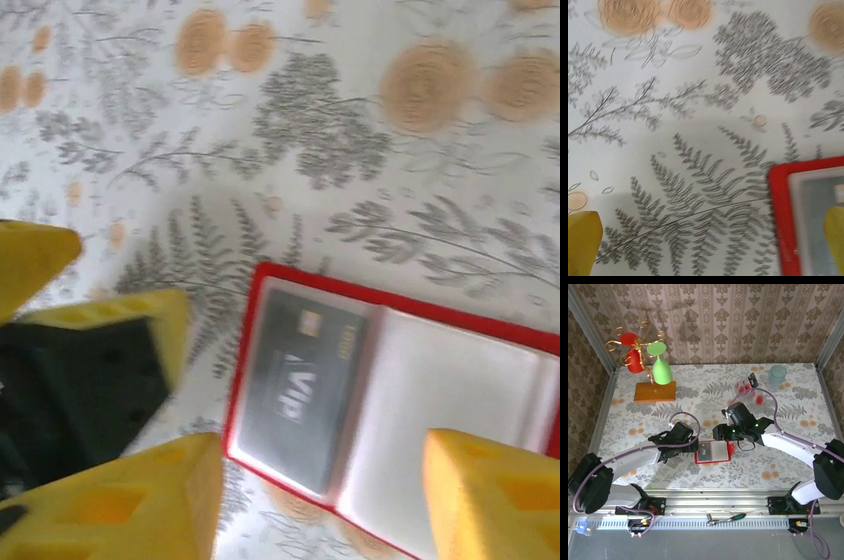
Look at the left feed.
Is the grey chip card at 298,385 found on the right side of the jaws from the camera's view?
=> No.
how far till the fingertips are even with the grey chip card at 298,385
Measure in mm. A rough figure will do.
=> 107
